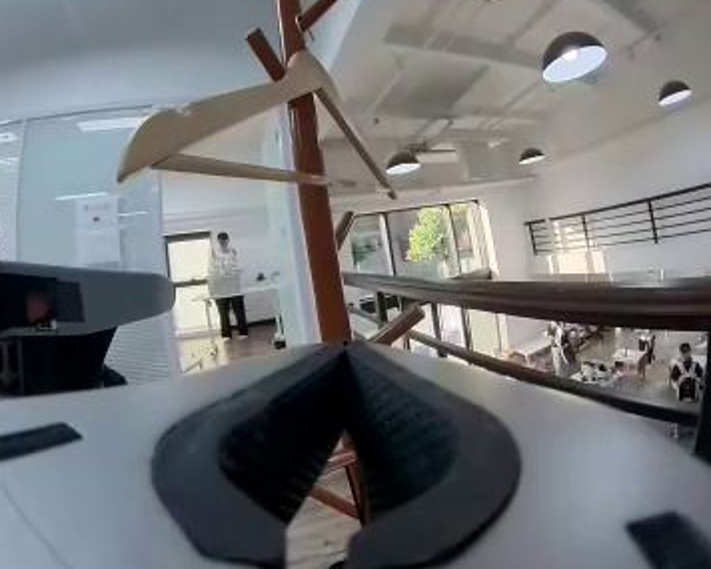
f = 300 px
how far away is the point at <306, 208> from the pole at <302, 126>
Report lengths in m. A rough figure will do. 0.1
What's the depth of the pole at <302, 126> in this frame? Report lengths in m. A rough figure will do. 0.3
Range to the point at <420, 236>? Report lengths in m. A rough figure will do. 6.5
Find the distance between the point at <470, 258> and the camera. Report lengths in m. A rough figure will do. 6.9
